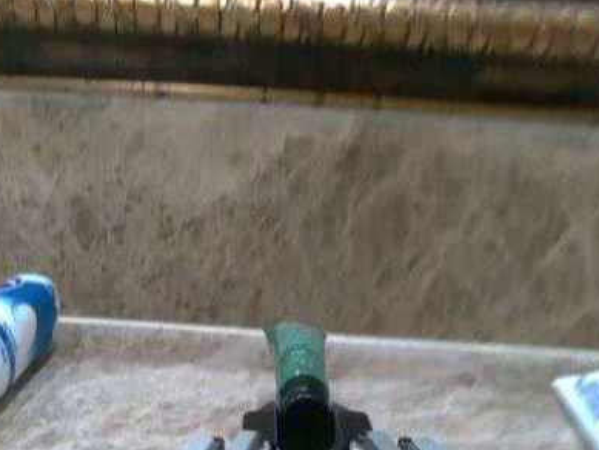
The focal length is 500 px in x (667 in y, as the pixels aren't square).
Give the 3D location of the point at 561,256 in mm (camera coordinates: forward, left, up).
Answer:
(360, -184, -17)

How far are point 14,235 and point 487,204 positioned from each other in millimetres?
336

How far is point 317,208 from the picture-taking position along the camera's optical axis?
353 mm

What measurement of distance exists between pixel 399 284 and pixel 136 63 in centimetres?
21.4

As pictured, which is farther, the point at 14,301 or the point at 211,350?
the point at 211,350

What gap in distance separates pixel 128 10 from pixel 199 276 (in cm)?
14.1

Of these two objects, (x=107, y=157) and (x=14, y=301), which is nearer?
(x=14, y=301)

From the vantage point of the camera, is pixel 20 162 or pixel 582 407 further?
pixel 20 162

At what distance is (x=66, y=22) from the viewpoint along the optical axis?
323 millimetres

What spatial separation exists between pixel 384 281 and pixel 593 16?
17.9 centimetres

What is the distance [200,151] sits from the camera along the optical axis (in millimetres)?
346

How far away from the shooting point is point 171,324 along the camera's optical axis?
365 mm

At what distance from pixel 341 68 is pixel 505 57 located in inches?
4.11

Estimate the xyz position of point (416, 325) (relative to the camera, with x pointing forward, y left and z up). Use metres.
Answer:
(0.368, -0.085, -0.056)

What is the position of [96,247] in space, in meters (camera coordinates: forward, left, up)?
(0.356, 0.147, -0.012)

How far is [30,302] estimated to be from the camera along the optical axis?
0.974 ft

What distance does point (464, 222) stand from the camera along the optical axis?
1.167ft

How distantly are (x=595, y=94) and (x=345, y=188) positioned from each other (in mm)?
169

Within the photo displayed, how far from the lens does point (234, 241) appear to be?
0.356 metres

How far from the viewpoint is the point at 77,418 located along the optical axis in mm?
268

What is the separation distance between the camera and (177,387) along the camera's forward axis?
30.1 centimetres
